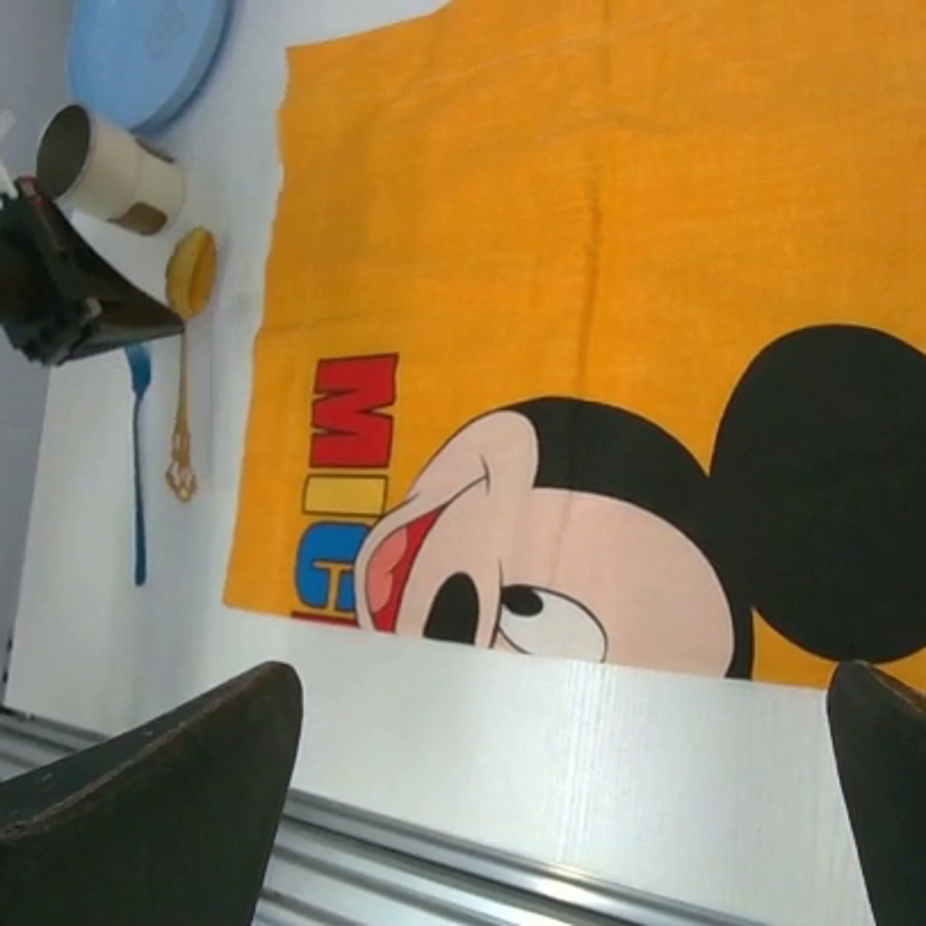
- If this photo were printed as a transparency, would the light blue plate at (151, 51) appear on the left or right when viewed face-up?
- left
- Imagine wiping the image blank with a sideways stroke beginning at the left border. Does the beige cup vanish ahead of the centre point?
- yes
